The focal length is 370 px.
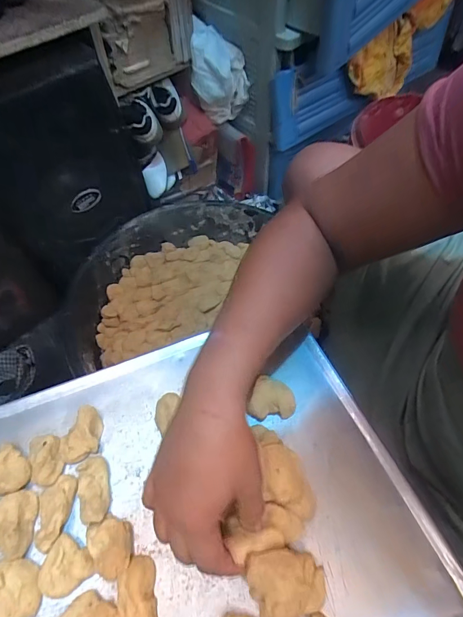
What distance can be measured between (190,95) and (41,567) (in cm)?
95.6

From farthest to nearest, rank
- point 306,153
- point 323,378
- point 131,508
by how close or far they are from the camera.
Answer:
point 306,153
point 323,378
point 131,508

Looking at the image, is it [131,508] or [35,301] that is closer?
[131,508]

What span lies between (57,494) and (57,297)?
24.15 inches

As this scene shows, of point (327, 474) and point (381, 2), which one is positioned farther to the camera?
point (381, 2)

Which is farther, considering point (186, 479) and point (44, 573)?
point (44, 573)

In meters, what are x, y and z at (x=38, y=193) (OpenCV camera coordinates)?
(-0.397, -0.237, 0.752)

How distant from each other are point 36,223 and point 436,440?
79.9cm

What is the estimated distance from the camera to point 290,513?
0.986ft

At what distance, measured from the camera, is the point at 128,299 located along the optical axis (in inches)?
33.21

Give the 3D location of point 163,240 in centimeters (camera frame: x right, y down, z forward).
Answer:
(-17.2, -17.3, 92.4)

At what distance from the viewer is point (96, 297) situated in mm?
832

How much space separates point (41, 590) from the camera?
28.4 centimetres

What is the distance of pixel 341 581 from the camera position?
0.980ft

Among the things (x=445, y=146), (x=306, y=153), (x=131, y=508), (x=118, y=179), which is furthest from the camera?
(x=118, y=179)

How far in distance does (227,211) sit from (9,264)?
1.615 ft

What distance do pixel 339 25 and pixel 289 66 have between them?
13.3cm

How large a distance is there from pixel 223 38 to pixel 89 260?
0.56 m

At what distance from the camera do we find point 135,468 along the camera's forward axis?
0.35 meters

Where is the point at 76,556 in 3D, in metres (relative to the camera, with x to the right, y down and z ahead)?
(-0.126, 0.202, 0.297)

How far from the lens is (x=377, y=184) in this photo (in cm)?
30.5

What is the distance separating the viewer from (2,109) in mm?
574

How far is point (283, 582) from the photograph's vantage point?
10.36 inches
